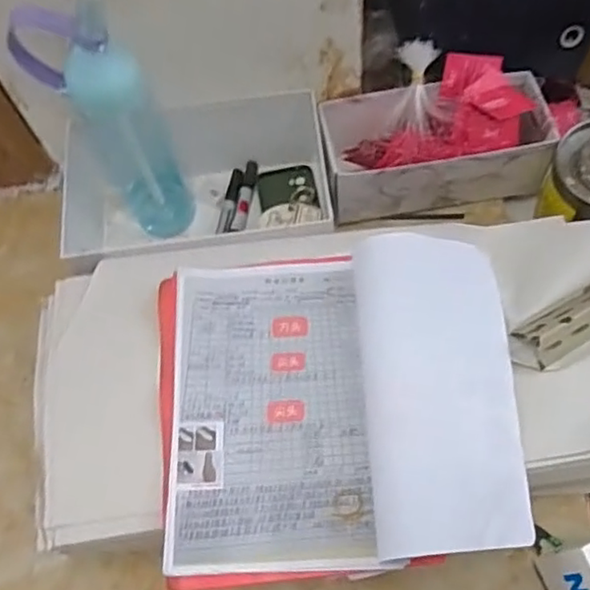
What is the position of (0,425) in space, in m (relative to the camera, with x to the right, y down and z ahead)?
(-0.341, 0.156, 0.743)

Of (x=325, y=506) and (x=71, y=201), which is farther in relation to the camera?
(x=71, y=201)

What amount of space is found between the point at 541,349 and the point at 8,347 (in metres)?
0.625

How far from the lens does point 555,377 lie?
23.61 inches

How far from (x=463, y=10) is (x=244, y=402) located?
1.793ft

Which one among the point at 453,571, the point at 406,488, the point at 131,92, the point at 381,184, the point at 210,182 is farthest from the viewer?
the point at 210,182

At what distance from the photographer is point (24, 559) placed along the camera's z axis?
2.151 feet

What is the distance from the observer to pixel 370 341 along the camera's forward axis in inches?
22.50

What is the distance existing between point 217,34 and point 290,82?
98 mm

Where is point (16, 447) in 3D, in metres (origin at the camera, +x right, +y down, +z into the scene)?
(-0.317, 0.178, 0.724)

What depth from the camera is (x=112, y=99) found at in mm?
684

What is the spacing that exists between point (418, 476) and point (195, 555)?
21.0cm

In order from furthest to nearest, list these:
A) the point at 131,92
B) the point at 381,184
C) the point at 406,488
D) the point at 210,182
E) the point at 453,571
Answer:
the point at 210,182 > the point at 381,184 > the point at 131,92 > the point at 453,571 > the point at 406,488

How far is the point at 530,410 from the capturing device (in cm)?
59.8

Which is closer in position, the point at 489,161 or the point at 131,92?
the point at 131,92

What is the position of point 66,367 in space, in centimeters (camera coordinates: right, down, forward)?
(-22.7, 7.6, 64.0)

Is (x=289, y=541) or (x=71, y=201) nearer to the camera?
(x=289, y=541)

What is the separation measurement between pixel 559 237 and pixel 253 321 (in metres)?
0.322

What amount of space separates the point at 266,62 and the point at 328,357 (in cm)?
37.3

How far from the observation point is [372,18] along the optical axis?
0.947 meters

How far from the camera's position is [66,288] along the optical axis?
692mm

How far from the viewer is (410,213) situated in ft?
2.753

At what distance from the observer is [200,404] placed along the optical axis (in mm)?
599
